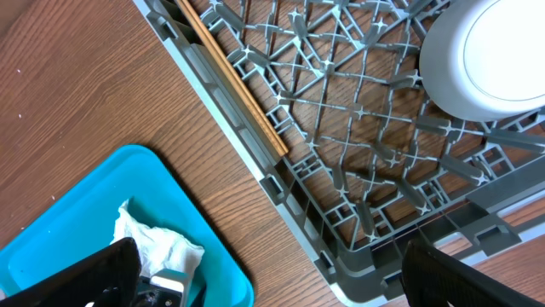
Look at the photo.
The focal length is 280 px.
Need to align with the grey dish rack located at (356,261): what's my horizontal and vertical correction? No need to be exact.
Right: 10 cm and down: 18 cm.

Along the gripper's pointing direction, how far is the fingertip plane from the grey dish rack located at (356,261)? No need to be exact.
17 cm.

